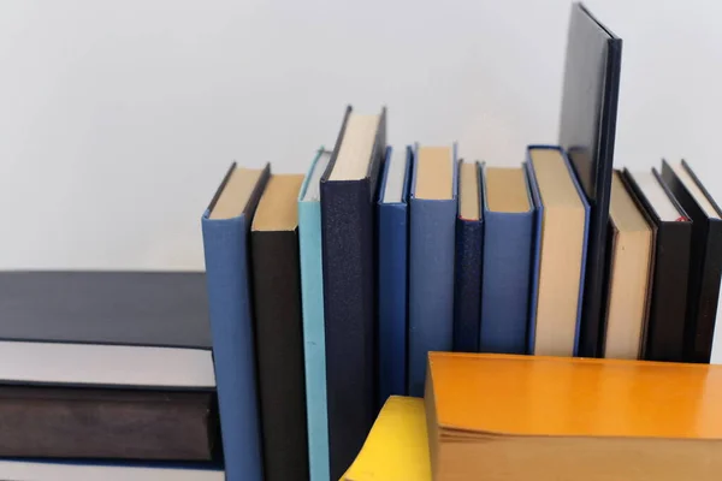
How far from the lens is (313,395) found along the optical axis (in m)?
0.49

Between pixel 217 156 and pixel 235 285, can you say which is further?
pixel 217 156

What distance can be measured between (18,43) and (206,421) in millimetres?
409

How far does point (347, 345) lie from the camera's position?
0.46m

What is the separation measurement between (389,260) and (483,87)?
26cm

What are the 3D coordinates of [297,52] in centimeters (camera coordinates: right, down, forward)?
(-6, -17, 67)

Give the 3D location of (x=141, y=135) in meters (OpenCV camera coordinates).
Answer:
(-0.21, -0.10, 0.71)

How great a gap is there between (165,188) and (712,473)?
0.53 m

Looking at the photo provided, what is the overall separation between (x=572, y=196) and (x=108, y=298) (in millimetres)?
378

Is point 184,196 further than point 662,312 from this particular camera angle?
Yes

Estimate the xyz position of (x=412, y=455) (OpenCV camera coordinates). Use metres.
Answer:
(0.03, 0.12, 0.43)

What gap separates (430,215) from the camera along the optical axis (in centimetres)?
46

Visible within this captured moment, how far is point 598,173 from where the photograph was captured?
0.45m

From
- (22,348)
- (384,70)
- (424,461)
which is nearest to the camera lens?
(424,461)

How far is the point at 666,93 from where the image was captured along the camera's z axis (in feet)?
2.18

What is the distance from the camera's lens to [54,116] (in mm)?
704

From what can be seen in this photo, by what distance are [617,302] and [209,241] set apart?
26 cm

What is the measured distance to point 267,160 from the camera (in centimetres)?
71

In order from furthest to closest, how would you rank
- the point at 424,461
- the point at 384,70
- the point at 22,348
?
the point at 384,70
the point at 22,348
the point at 424,461

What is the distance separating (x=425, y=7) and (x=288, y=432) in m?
0.38

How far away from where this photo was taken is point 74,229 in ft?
2.43

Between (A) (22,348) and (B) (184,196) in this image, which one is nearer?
(A) (22,348)

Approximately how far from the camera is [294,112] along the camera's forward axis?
69 cm
